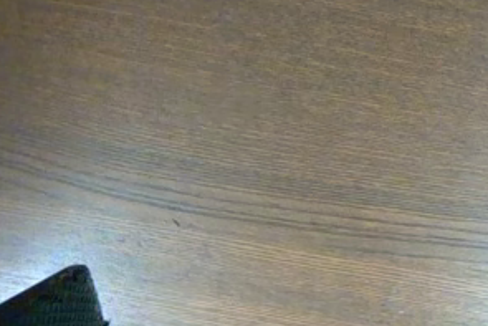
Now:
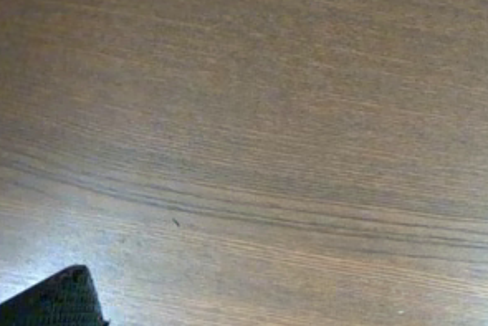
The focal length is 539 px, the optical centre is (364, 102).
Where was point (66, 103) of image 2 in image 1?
[66, 103]
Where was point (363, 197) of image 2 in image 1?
[363, 197]
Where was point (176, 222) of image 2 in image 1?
[176, 222]
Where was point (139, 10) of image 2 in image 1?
[139, 10]
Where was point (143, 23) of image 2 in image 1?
[142, 23]
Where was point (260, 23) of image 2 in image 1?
[260, 23]
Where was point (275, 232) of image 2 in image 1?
[275, 232]
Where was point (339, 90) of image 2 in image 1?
[340, 90]
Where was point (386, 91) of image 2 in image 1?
[386, 91]
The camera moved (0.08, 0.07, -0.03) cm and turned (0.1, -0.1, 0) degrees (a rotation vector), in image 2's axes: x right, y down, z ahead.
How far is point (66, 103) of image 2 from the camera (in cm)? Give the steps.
Match in image 1: (66, 103)
Lens distortion: small
Corrected for the turn = (66, 103) rotated by (-0.1, 0.1, 0) degrees = (67, 104)
Disparity in x = 67 - 66 = 1 px, too small to triangulate
Depth: about 33.3 cm
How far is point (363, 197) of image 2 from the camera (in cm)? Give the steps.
Match in image 1: (363, 197)
Lens distortion: small
Corrected for the turn = (363, 197) rotated by (-0.1, 0.1, 0) degrees = (364, 198)
Disparity in x = 364 - 363 = 1 px, too small to triangulate
Depth: about 34.0 cm
